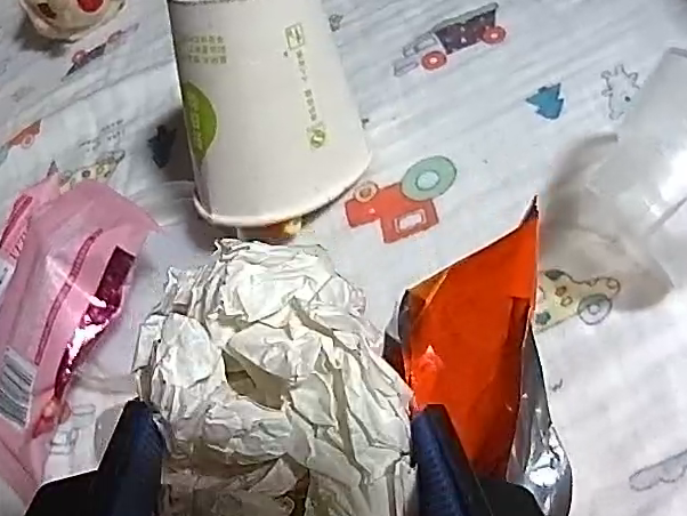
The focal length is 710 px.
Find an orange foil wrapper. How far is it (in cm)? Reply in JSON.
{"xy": [478, 352], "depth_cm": 14.1}
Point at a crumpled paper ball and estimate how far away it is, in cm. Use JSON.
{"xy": [279, 408], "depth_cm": 11.7}
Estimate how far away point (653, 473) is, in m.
0.17
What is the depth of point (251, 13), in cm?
22.0
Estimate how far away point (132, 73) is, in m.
0.41
